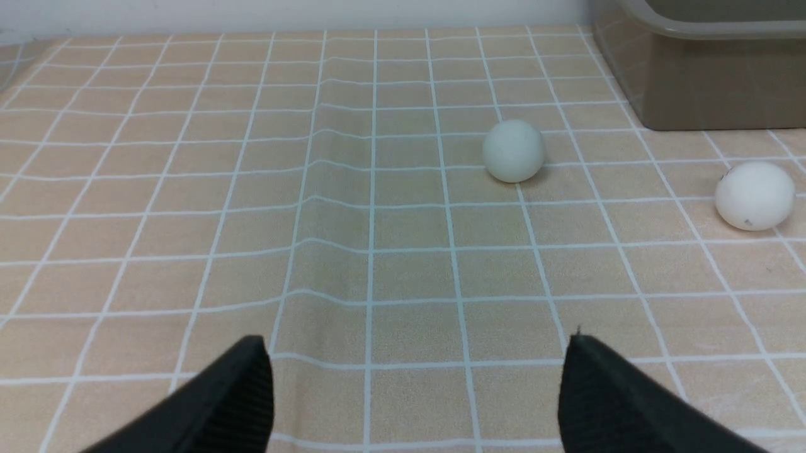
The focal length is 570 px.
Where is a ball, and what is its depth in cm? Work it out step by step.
Location: (513, 146)
Endpoints: (482, 151), (544, 151)
Apparent size = 544 − 482 = 62 px
Actual size ≈ 3.9 cm
Distance from the camera = focal length × actual size / apparent size = 570 × 3.9 / 62 = 35.9 cm
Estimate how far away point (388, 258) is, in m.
0.32
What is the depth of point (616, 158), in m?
0.39
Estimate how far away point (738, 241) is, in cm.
33.4
